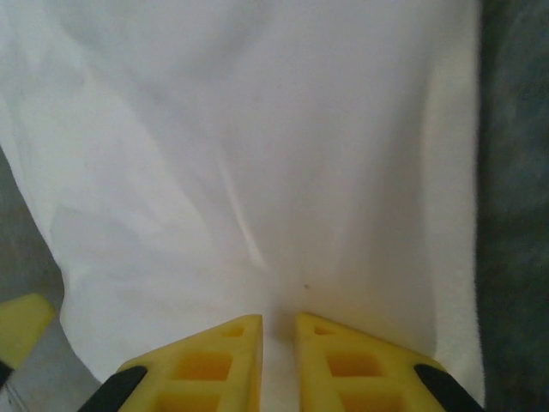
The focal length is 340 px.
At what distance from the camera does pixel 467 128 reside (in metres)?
0.06

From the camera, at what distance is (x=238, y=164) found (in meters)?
0.09

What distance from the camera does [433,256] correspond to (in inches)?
2.63

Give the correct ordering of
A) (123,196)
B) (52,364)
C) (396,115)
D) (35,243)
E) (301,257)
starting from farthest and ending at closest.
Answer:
(52,364)
(35,243)
(123,196)
(301,257)
(396,115)

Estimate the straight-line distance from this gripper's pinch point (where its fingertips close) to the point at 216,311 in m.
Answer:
0.03

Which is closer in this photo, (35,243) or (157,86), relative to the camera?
(157,86)

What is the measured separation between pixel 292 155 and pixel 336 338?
0.143 ft

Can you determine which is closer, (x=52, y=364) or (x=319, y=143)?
(x=319, y=143)

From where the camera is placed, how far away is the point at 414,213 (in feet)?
0.22

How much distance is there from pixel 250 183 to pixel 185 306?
0.06 metres

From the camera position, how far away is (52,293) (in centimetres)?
27.1

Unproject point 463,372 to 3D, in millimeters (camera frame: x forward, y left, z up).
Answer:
(69, -39, -35)

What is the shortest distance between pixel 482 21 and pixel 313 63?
0.03 metres

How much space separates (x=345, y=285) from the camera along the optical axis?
0.08m

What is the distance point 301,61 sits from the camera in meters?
0.07

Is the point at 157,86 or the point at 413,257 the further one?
the point at 157,86

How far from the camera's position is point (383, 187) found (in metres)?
0.07

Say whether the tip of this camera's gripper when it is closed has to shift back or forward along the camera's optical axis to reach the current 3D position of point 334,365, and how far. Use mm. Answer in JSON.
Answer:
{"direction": "back", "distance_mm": 23}

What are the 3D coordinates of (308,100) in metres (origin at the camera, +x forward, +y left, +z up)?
(0.076, -0.007, 0.023)

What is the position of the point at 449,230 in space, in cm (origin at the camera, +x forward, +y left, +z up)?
(6.4, -3.3, -0.5)

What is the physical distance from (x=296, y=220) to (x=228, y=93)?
0.126 ft

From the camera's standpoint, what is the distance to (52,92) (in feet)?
0.43

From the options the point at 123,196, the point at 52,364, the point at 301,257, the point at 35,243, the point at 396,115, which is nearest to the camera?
the point at 396,115

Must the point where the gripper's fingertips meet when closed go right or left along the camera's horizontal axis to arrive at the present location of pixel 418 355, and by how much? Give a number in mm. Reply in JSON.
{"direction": "right", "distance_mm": 28}

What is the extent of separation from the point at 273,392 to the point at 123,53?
0.12 meters

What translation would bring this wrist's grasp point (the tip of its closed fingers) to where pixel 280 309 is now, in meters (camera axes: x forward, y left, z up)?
(0.001, 0.000, 0.005)

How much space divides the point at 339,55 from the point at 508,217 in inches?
1.77
